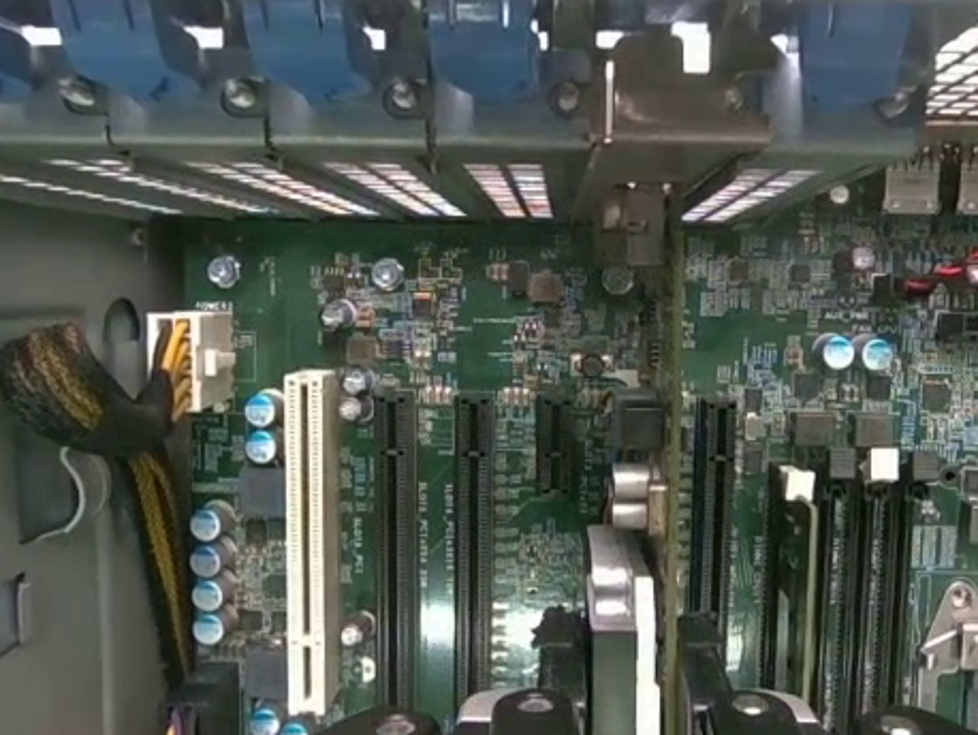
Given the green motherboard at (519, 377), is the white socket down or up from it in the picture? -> Down.
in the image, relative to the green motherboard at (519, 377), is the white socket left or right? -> Left.
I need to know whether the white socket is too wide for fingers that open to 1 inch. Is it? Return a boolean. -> False
